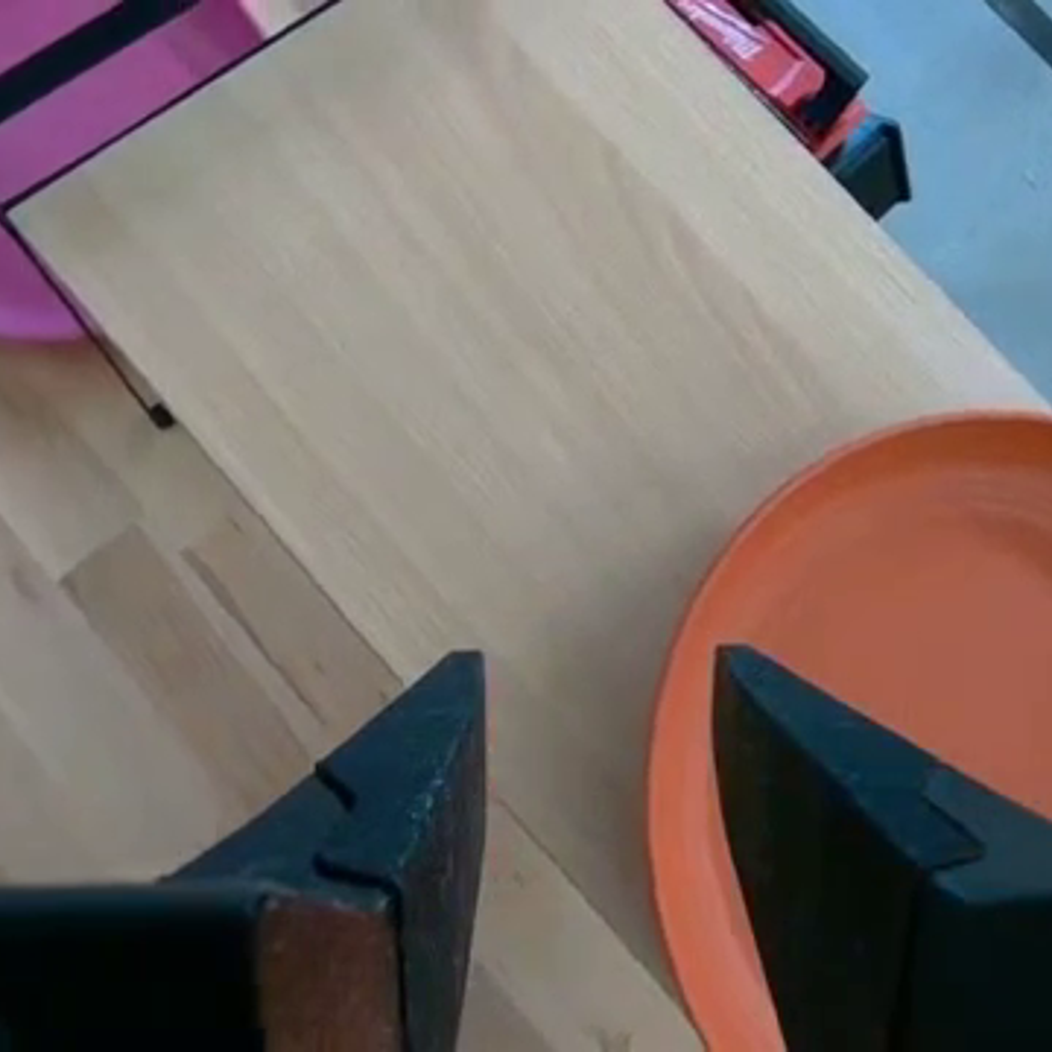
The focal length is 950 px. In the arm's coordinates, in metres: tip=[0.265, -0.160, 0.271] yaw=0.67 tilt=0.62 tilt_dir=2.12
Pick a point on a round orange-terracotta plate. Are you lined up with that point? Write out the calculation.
Round orange-terracotta plate: pixel (1024, 673)
Going straight down, the gripper lands at: (507, 737)
Offset right in the picture ≈ 0.135 m
Offset up in the picture ≈ 0.017 m
Picture right, in the arm's axes = (cos(yaw), sin(yaw)) = (cos(0.67), sin(0.67)) = (0.784, 0.621)
Picture up, in the arm's axes = (-sin(yaw), cos(yaw)) = (-0.621, 0.784)
Move = offset right × picture right + offset up × picture up = 0.135 × (0.784, 0.621) + 0.017 × (-0.621, 0.784) = (0.095, 0.097) m
Target = tip + move = (0.265, -0.160) + (0.095, 0.097) = (0.360, -0.063) m
Length of the move = √(0.095² + 0.097²) = 0.136 m
Lined up (within 0.02 m)? 0.136 ≥ 0.02, so no
